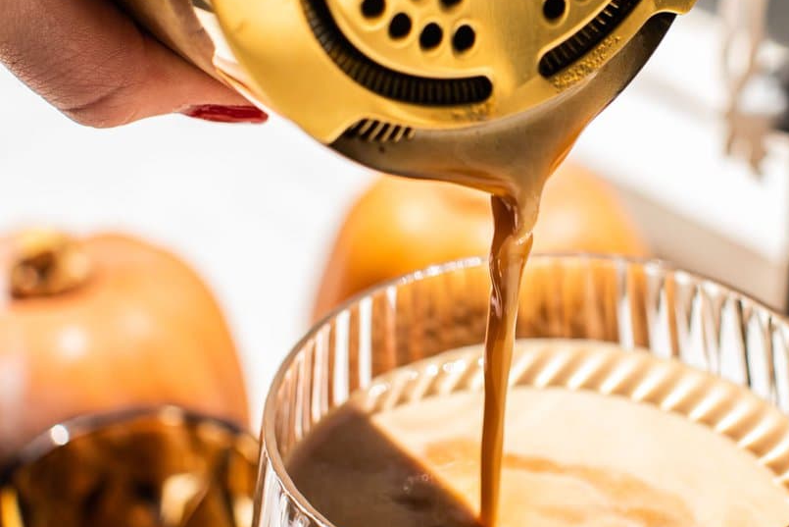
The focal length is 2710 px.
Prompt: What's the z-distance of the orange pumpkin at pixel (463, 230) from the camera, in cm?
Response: 72.4 centimeters.

